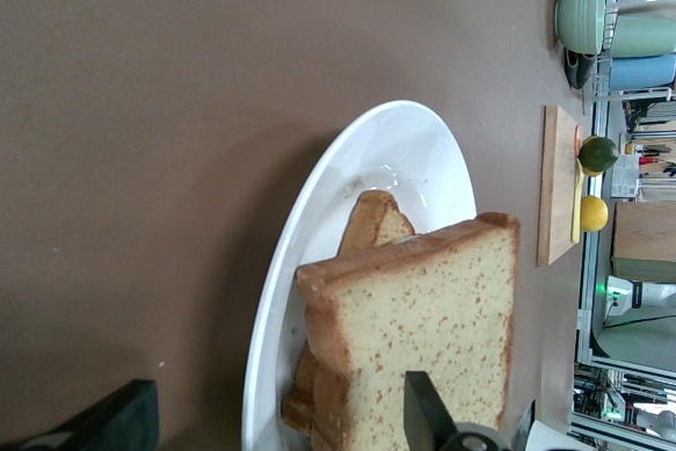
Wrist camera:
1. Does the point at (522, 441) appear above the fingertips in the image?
No.
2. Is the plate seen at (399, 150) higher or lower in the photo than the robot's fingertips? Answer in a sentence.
In the photo, the plate seen at (399, 150) appears higher than the robot's fingertips.
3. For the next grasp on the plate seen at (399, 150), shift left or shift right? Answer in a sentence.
The lateral correction needed for the plate is to the right.
